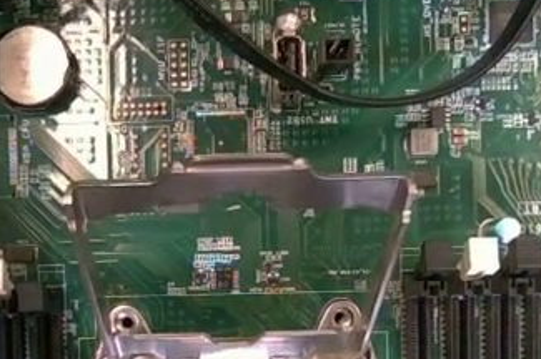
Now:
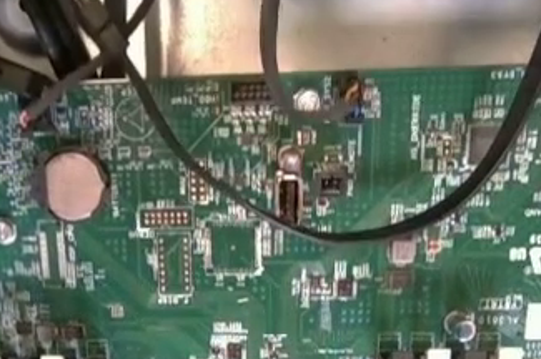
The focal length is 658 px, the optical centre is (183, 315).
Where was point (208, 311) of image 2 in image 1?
[191, 223]
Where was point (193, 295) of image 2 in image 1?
hidden
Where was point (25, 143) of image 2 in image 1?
out of view
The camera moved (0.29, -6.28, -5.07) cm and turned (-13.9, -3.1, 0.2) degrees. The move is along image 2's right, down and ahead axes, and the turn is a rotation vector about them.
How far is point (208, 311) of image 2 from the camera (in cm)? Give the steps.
In image 1: (191, 223)
Lens distortion: small
Without the rotation = (191, 223) rotated by (13.9, 3.1, -0.2) degrees = (228, 50)
Shift in y = 50 − 311 = -261 px
Pixels from centre = 50 − 315 = -265 px
Depth = (focal length × move down − pixels from centre × move ahead) ÷ shift = (658 × (-6.28) − (-265) × (-5.07)) ÷ (-261) = (-4132.24 − 1343.55) ÷ (-261) = -5475.79 ÷ (-261) = 21.0 cm
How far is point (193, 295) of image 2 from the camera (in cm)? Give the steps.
In image 1: hidden, so can't triangulate
Depth by eye ≈ 20.9 cm
